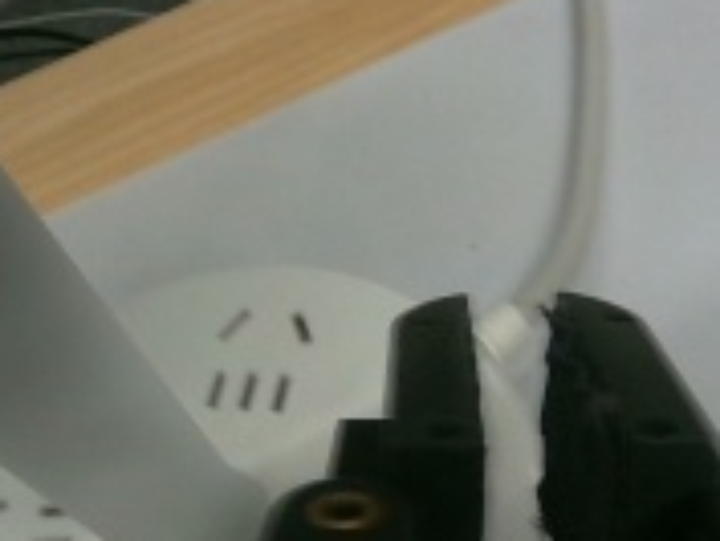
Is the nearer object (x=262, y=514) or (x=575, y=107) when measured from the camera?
(x=262, y=514)

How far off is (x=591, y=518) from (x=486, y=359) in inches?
3.16

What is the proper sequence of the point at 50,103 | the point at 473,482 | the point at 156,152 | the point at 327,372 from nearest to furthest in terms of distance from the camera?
the point at 473,482 → the point at 327,372 → the point at 156,152 → the point at 50,103

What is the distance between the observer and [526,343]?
17.1 cm

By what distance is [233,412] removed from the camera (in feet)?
0.525

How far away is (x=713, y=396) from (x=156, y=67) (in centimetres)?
21.7

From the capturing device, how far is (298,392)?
159mm

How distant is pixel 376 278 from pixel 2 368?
122 millimetres

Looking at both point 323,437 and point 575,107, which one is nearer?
point 323,437

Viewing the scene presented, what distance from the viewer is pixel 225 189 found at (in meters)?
0.238

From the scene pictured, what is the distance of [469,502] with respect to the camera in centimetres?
8.0

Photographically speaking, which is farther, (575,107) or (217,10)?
(217,10)

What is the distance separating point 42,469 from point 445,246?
121 mm

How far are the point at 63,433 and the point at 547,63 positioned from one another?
175mm

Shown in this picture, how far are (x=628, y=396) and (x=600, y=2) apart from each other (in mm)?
188

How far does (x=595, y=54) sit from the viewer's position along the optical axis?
0.233 m

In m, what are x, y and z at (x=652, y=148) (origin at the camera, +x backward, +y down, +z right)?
(-0.213, -0.030, 0.072)

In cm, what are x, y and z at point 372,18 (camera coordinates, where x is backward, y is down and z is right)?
(-29.8, -8.2, 0.5)

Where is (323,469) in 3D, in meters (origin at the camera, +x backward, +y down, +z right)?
(-0.148, 0.034, -0.006)

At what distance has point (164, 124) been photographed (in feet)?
0.952

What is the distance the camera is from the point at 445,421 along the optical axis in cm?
8.4

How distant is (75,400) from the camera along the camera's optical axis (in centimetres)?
10.2

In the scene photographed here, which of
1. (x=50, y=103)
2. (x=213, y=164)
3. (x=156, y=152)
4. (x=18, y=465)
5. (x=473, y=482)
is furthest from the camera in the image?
(x=50, y=103)
